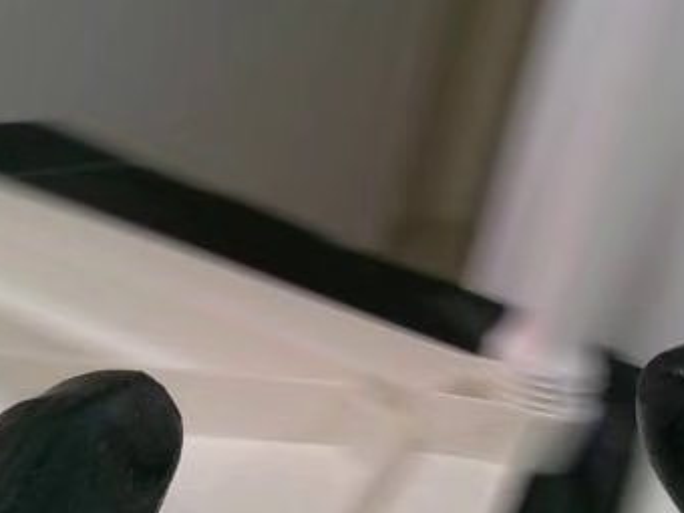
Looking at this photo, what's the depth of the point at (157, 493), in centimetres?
9.7

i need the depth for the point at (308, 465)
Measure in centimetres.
36.4

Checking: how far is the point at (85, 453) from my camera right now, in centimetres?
7.5

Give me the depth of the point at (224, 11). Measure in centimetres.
84.7

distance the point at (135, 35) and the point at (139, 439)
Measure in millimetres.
824

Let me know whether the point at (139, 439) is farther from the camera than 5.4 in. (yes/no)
no

